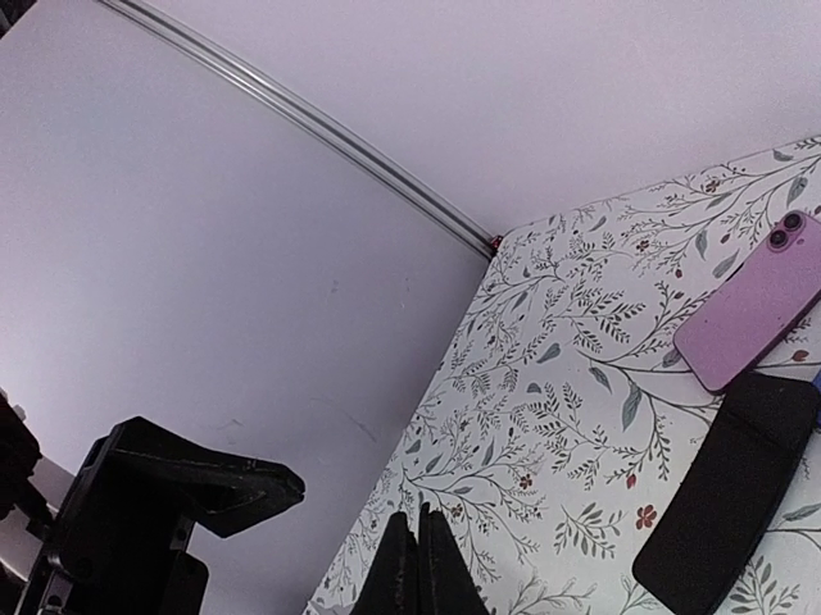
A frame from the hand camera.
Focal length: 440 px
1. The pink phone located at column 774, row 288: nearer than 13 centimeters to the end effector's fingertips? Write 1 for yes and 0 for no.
0
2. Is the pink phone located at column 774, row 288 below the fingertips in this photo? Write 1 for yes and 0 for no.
0
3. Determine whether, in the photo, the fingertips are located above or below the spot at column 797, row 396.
below
